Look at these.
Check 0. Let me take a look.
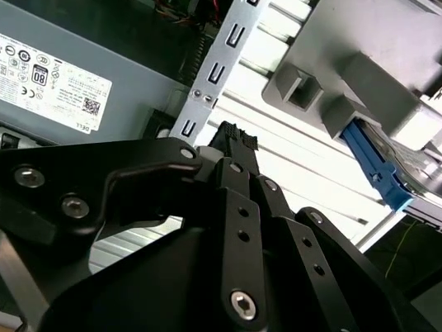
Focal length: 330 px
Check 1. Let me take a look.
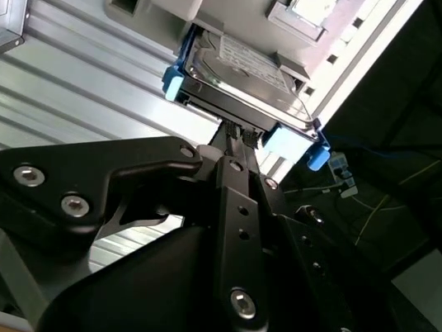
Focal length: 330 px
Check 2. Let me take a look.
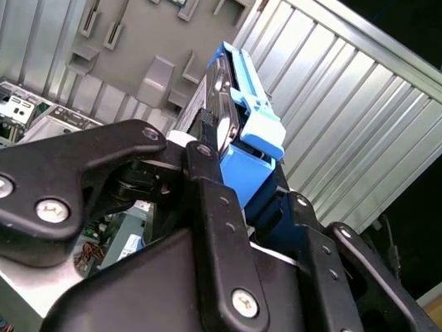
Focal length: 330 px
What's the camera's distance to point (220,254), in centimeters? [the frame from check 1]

7.5

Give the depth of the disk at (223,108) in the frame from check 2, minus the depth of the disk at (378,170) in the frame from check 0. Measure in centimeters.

-12.2

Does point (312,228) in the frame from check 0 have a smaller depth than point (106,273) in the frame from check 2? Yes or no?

No.

